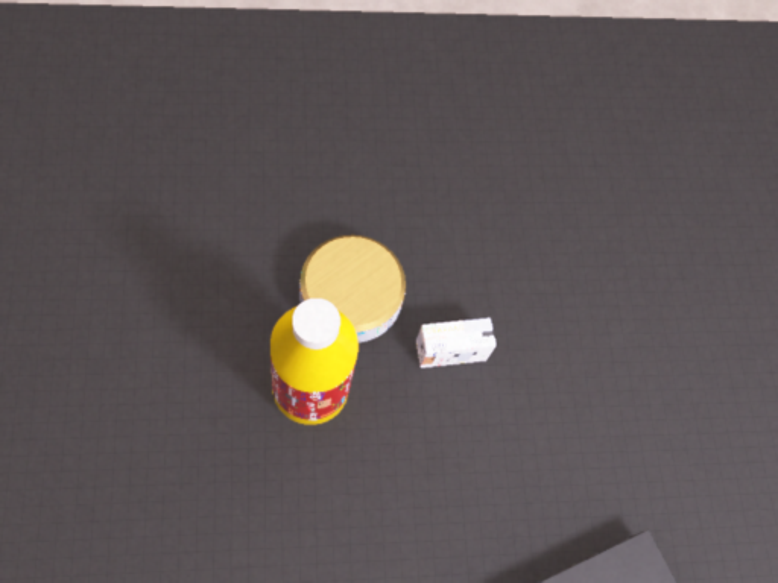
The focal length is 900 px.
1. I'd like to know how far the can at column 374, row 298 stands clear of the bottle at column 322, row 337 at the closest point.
0.5 inches.
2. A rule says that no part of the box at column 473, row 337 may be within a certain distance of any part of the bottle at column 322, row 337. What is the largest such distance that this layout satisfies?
2.4 inches.
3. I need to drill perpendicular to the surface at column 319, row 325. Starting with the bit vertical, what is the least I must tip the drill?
0 deg.
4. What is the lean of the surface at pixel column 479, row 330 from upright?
90 deg.
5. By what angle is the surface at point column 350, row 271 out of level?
0 deg.
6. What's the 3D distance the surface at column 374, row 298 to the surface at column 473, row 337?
3.3 inches.
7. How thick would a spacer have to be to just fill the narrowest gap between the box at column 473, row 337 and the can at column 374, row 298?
0.9 inches.
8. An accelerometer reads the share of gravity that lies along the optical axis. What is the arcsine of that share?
67 deg.
